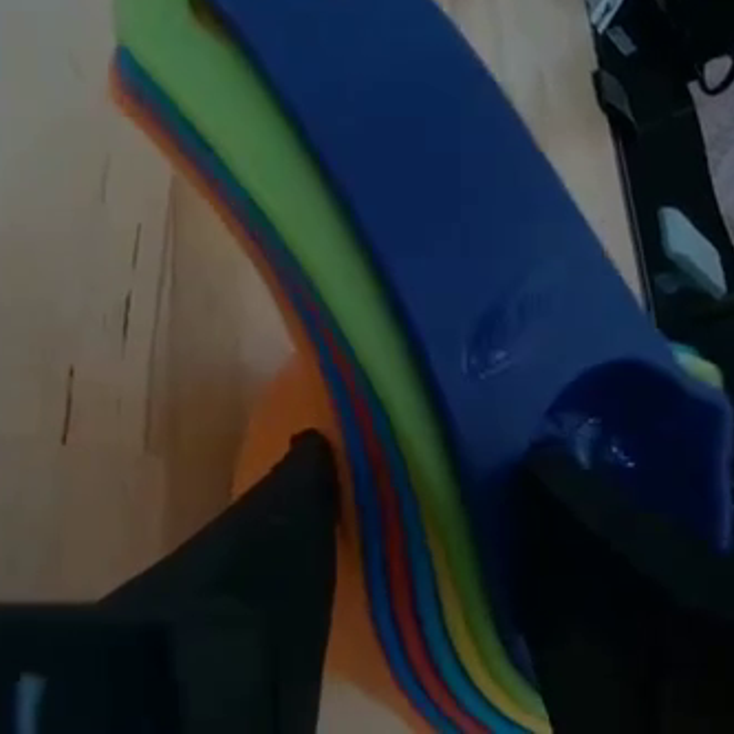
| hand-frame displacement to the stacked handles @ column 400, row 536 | 0.5 cm left, then 0.0 cm down, then 1.7 cm back |
